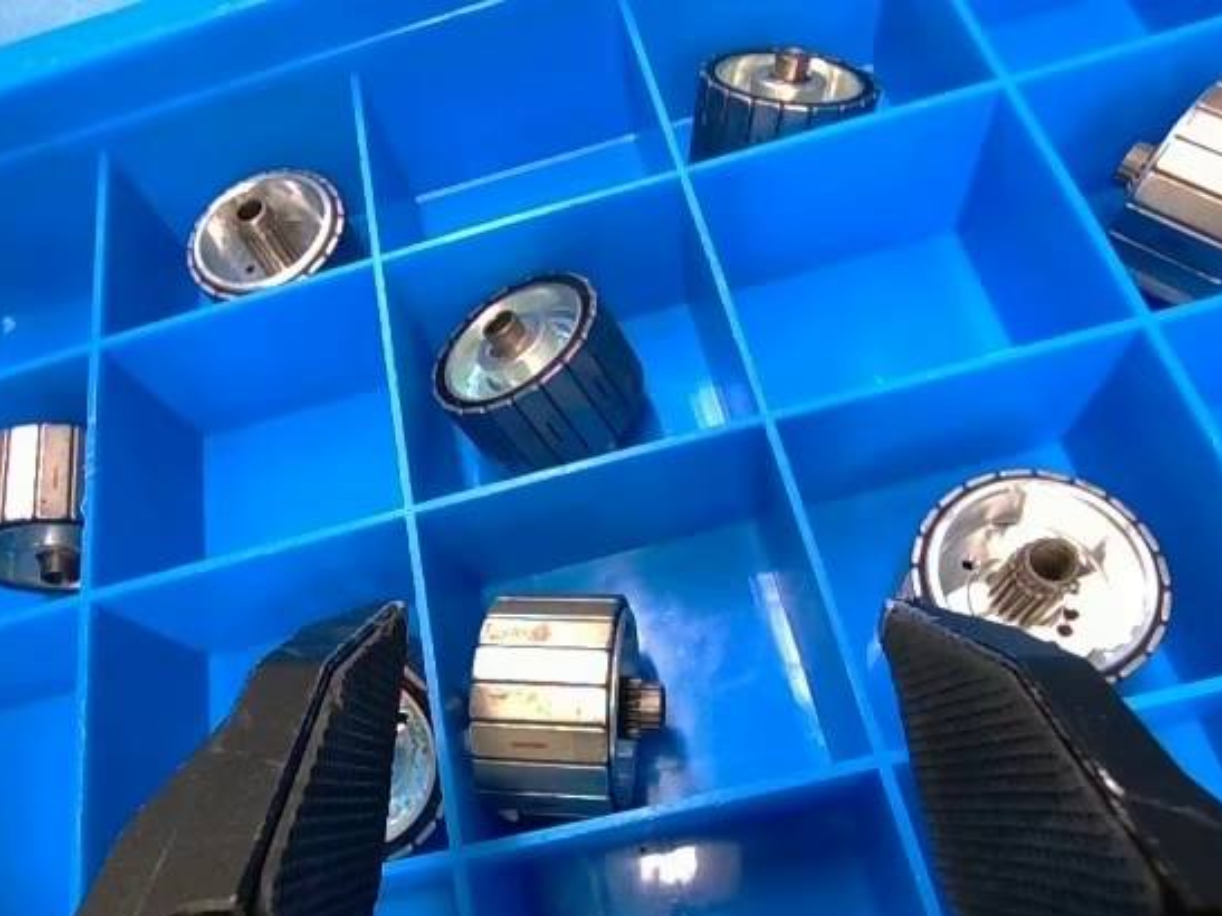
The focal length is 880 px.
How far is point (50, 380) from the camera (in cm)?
16.6
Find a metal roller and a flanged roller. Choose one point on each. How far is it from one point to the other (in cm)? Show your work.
Metal roller: pixel (564, 702), depth ≈ 12.2 cm
Flanged roller: pixel (539, 369), depth ≈ 15.3 cm
Offset across the image ≈ 5.2 cm
Depth offset = 15.3 - 12.2 = 3.1 cm
Total distance = sqrt(offset across the image^2 + depth offset^2) = sqrt(5.2^2 + 3.1^2) = 6.1 cm
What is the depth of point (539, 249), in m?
0.160
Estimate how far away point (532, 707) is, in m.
0.123
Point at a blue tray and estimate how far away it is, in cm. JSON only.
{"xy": [881, 307], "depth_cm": 17.2}
